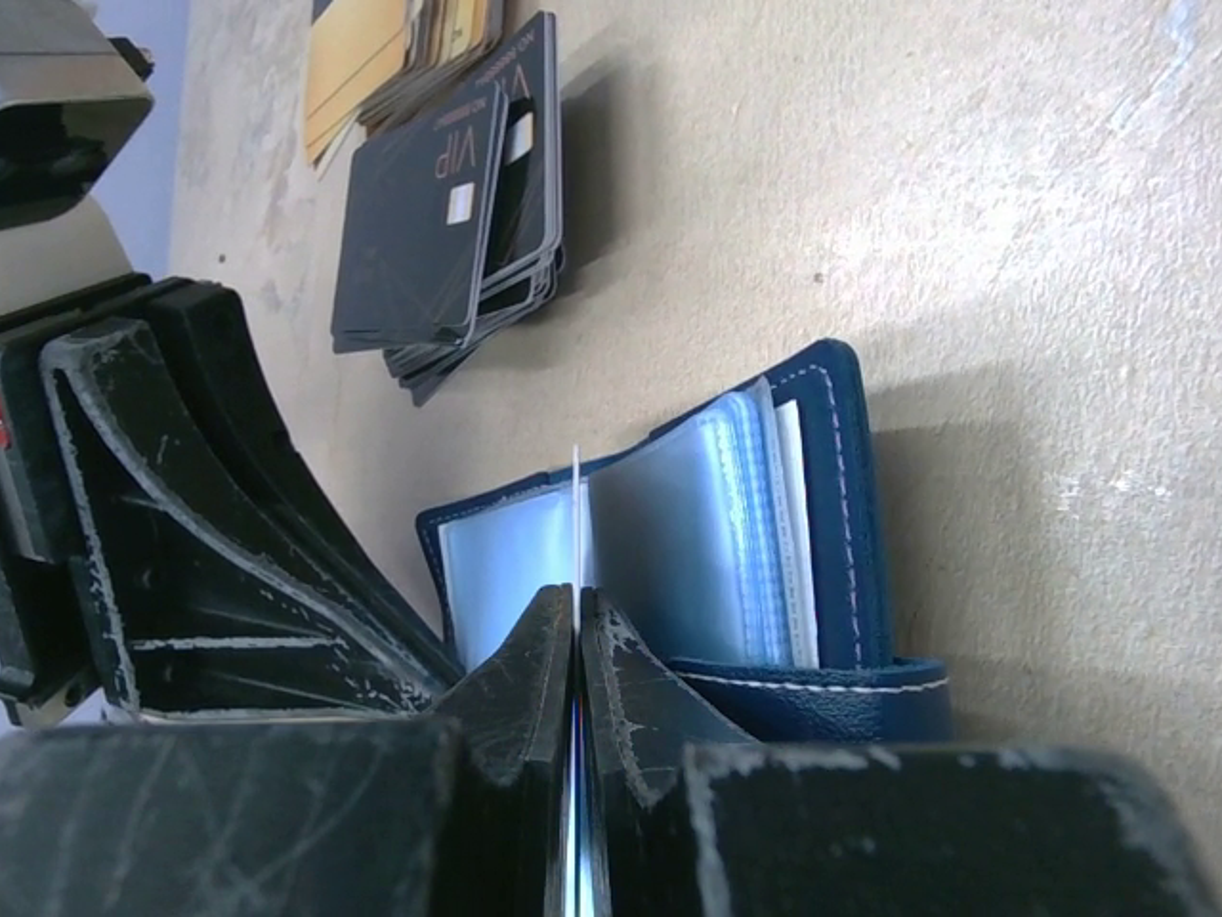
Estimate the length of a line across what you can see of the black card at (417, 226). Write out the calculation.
Physical size ≈ 5.6 cm
Endpoints: (402, 343), (432, 115)
Size in the image = √((432 - 402)² + (343 - 115)²) = 230 px
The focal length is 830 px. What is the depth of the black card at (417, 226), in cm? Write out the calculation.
Distance from the camera = focal length · physical size / size in the image = 830 · 5.6 / 230 = 20.2 cm
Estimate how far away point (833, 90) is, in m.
0.143
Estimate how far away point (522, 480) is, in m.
0.207
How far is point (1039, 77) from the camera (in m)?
0.115
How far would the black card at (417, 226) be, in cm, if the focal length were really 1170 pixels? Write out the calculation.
Distance from the camera = focal length · physical size / size in the image = 1170 · 5.6 / 230 = 28.5 cm
